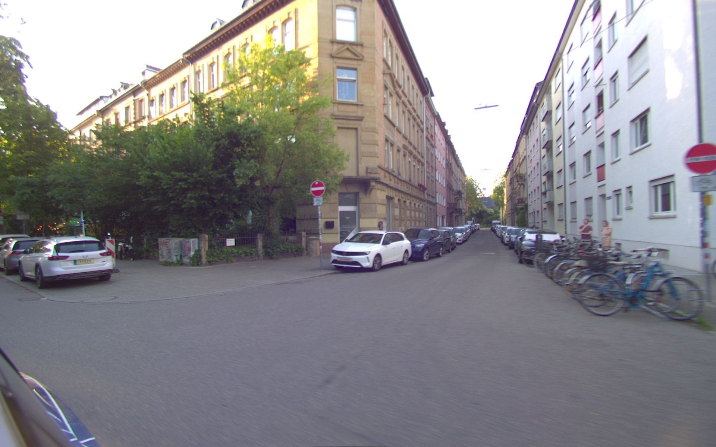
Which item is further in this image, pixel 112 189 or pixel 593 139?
pixel 593 139

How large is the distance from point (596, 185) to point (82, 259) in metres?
24.4

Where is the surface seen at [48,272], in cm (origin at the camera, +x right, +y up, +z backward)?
(-874, -142, -1071)

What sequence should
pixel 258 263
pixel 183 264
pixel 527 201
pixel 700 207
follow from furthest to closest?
pixel 527 201, pixel 258 263, pixel 183 264, pixel 700 207

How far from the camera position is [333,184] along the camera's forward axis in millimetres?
16688

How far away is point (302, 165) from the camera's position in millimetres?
16682

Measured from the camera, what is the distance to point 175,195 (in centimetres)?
1437

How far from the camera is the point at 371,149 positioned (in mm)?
21316

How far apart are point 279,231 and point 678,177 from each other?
57.1 ft

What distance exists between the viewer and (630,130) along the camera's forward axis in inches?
637

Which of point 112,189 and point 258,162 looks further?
point 112,189

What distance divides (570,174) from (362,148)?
56.4ft

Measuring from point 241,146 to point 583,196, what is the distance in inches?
845

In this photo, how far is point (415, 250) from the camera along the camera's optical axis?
680 inches

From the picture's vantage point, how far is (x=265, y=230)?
2119 cm

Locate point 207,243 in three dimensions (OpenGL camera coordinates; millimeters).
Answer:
(-6075, -876, -15649)

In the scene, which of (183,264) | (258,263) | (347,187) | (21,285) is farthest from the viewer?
(347,187)

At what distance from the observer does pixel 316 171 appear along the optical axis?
52.5 ft

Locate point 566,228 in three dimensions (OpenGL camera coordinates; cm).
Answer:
(1690, -47, -2942)

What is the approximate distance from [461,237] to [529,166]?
2540 centimetres

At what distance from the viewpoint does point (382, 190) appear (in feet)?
73.6

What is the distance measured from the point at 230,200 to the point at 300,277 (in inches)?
202

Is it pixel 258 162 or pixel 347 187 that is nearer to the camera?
pixel 258 162
